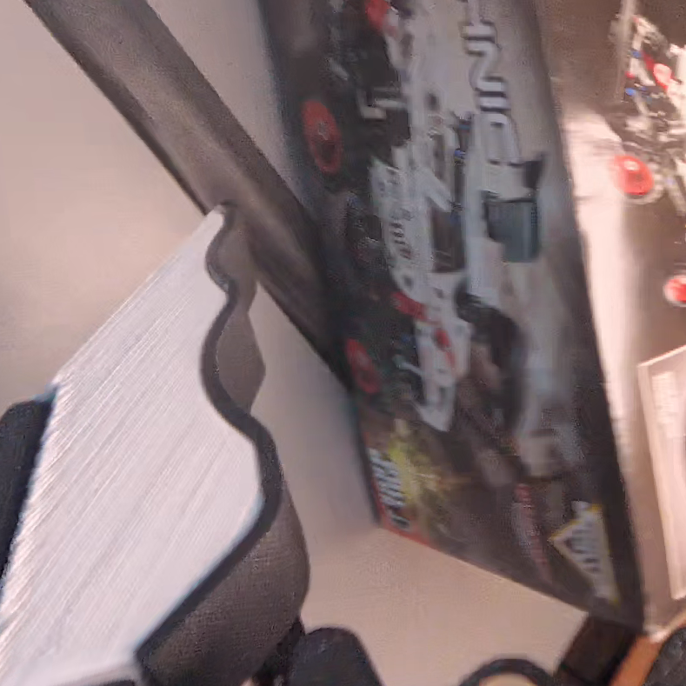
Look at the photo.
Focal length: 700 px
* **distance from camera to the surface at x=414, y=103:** 20.0 cm.
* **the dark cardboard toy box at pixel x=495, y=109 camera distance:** 17.3 cm.
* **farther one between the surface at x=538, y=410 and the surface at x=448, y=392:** The surface at x=448, y=392.
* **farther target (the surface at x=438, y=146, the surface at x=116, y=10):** The surface at x=116, y=10.
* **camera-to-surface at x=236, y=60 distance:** 27.0 cm.
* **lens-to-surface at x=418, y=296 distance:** 22.3 cm.
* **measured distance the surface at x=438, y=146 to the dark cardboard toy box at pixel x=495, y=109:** 2.6 cm.
